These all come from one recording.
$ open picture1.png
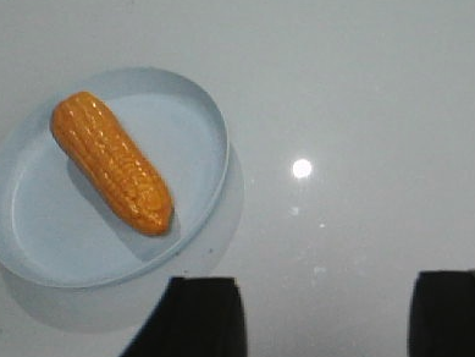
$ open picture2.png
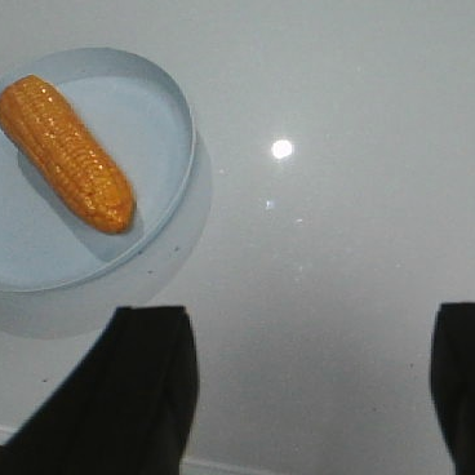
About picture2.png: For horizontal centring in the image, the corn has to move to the right.
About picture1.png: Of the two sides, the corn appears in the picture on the left.
